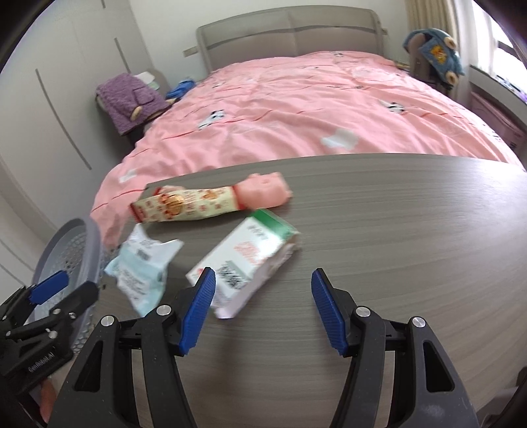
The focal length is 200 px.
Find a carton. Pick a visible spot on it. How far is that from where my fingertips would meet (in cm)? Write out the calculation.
Where the fingertips would meet: pixel (265, 276), depth ≈ 12.9 cm
Carton: pixel (243, 260), depth ≈ 13.7 cm
Forward = object depth − fingertip depth = 13.7 − 12.9 = 0.8 cm
Right of the fingertips ≈ -1.5 cm
Down from the fingertips ≈ -0.9 cm
Straight-line distance = √(forward² + right² + down²) = √(0.8² + (-1.5)² + (-0.9)²) = 1.9 cm
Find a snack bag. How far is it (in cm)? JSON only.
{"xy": [183, 204], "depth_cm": 19.1}
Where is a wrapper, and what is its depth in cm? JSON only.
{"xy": [141, 270], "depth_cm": 14.3}
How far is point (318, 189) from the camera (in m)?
0.20
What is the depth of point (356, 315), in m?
0.07
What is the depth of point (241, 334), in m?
0.13
